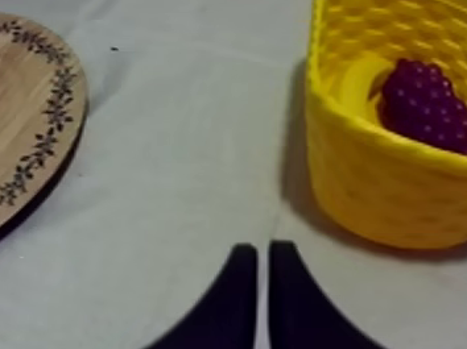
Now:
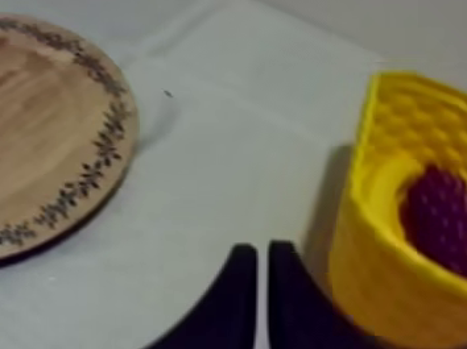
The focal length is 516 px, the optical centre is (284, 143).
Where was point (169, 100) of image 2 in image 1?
[116, 55]
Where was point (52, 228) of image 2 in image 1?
[12, 205]
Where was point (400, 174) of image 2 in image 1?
[369, 74]
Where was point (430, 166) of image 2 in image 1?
[400, 61]
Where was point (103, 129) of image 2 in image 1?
[51, 96]
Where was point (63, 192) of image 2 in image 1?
[20, 168]
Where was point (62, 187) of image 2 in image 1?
[18, 163]
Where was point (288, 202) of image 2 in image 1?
[256, 126]
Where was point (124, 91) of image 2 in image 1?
[68, 56]
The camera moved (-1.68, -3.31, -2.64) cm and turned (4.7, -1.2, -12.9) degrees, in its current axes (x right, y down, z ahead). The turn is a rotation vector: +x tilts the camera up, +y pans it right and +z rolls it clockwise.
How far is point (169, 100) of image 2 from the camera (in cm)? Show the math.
Same point in image 1: (116, 55)
Lens distortion: too large to triangulate
Estimated depth ≈ 47.0 cm
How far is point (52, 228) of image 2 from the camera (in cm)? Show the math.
Same point in image 1: (12, 205)
Lens distortion: too large to triangulate
Estimated depth ≈ 32.0 cm
